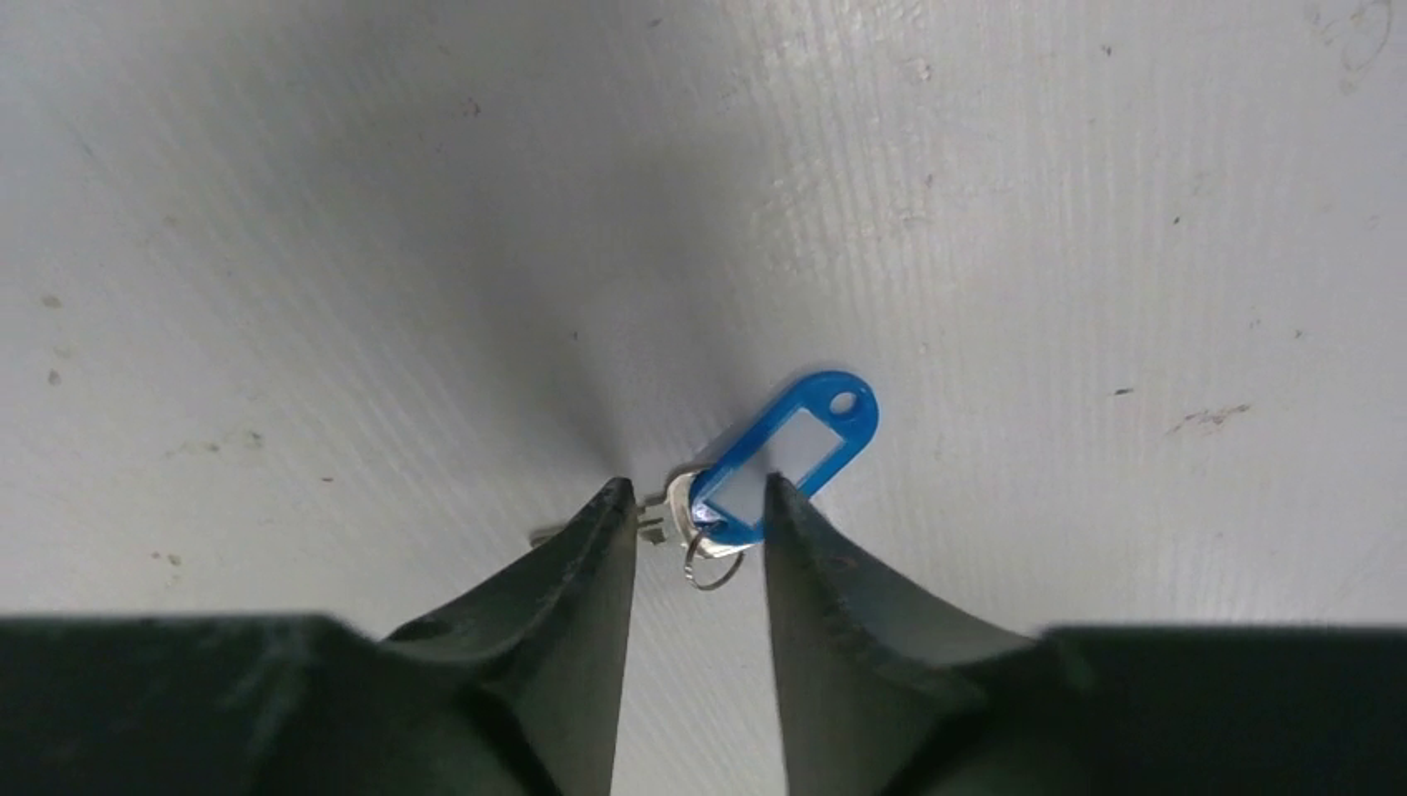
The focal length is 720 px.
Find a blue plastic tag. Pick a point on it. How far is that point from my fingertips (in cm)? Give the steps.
Where the fingertips would meet: pixel (698, 489), depth ~ 14.9 cm
Blue plastic tag: pixel (813, 430), depth ~ 15.4 cm
Ahead = object depth - fingertip depth = 15.4 - 14.9 = 0.5 cm
Right of the fingertips ~ 2.5 cm
Down from the fingertips ~ -1.2 cm
Distance = sqrt(ahead**2 + right**2 + down**2) = sqrt(0.5**2 + 2.5**2 + (-1.2)**2) = 2.8 cm
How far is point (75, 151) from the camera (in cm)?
11.5
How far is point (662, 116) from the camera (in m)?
0.119
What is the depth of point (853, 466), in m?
0.161
